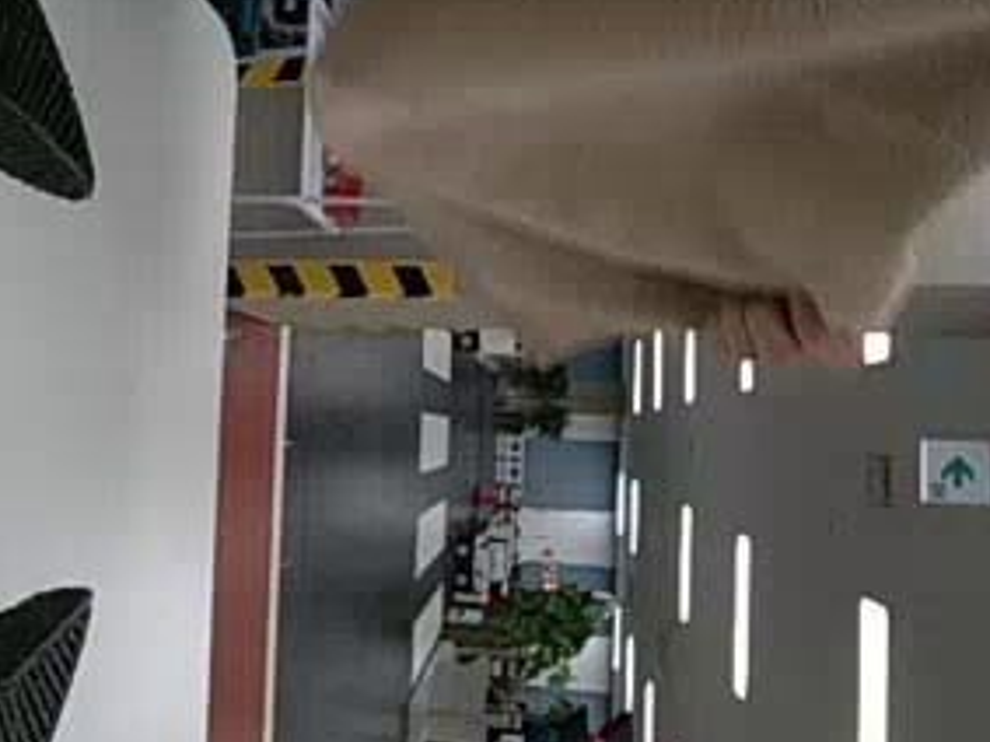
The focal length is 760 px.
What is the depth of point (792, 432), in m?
5.103
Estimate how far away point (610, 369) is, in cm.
959.6
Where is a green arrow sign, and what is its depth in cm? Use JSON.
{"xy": [960, 470], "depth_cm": 270.3}
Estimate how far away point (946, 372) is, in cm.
311.9
